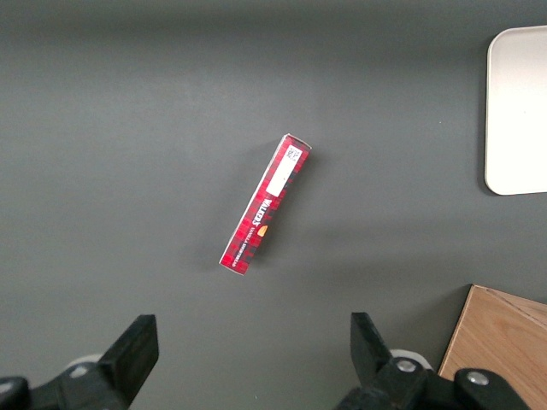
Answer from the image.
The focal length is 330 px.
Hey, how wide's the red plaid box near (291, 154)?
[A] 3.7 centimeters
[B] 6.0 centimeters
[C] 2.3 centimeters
A

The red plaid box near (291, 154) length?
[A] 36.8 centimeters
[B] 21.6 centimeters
B

